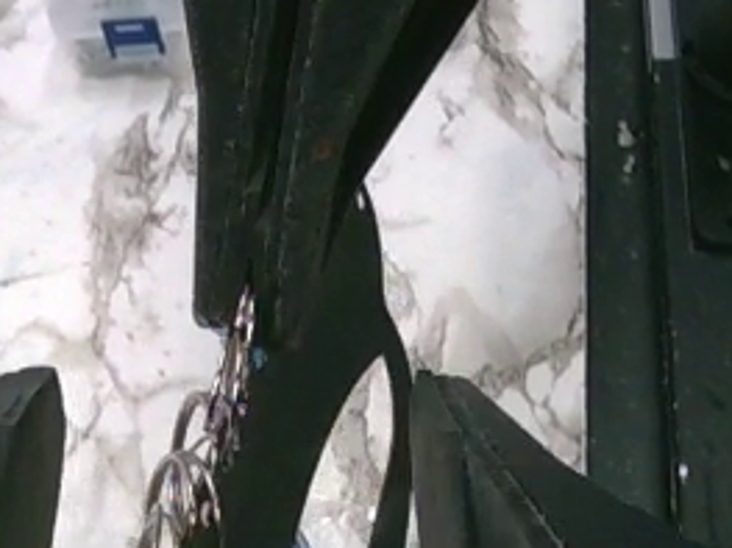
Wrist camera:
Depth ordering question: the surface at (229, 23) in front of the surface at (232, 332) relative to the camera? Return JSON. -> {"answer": true}
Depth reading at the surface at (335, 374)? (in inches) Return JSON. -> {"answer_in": 7.8}
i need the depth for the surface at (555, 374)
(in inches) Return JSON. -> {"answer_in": 16.6}
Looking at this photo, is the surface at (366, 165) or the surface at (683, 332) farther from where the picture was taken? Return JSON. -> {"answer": "surface at (683, 332)"}
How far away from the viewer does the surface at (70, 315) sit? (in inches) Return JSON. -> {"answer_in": 18.0}
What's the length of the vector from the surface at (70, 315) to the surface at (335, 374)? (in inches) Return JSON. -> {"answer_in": 11.2}
